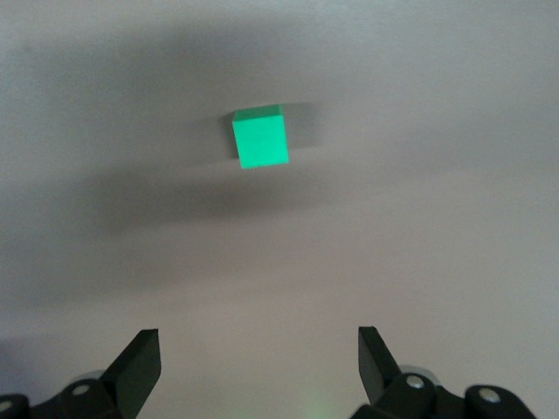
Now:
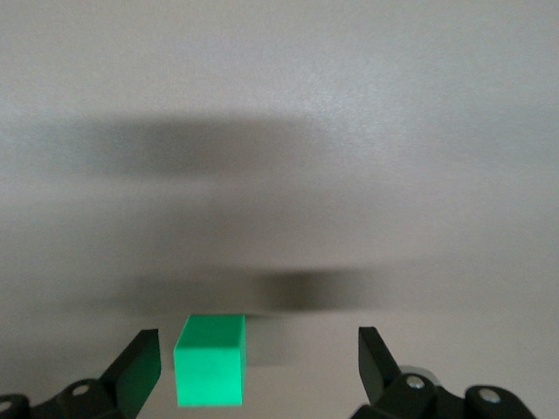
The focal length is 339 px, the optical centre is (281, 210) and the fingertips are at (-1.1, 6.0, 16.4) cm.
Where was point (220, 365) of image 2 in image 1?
[269, 131]
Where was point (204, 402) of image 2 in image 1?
[260, 162]
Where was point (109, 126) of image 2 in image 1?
out of view
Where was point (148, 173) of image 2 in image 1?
out of view
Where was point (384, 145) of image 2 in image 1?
out of view
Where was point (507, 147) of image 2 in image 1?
out of view
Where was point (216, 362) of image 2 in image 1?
[265, 128]
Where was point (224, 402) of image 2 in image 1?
[275, 162]
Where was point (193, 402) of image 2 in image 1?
[252, 163]
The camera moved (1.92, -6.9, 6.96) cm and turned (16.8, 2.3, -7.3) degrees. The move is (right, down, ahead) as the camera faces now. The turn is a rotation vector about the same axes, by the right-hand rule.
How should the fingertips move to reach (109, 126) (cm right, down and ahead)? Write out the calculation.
In image 1: out of view, so can't triangulate
Estimated depth ≈ 17.5 cm
Right of the camera = (x − centre x) × depth ÷ focal length = (109 − 281) × 17.5 ÷ 339 = -8.9 cm
Down from the camera = (y − centre y) × depth ÷ focal length = (126 − 210) × 17.5 ÷ 339 = -4.3 cm
From the fingertips = (right, down, depth) − fingertips = (-8.9, -4.3, 17.5) − (-1.1, 6.0, 16.4) = (-7.8, -10.3, 1.1) cm
Between the fingers? no
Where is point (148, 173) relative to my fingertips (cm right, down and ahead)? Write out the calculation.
In image 1: out of view, so can't triangulate
Estimated depth ≈ 18.2 cm
Right of the camera = (x − centre x) × depth ÷ focal length = (148 − 281) × 18.2 ÷ 339 = -7.1 cm
Down from the camera = (y − centre y) × depth ÷ focal length = (173 − 210) × 18.2 ÷ 339 = -2.0 cm
From the fingertips = (right, down, depth) − fingertips = (-7.1, -2.0, 18.2) − (-1.1, 6.0, 16.4) = (-6.0, -8.0, 1.8) cm
Between the fingers? no
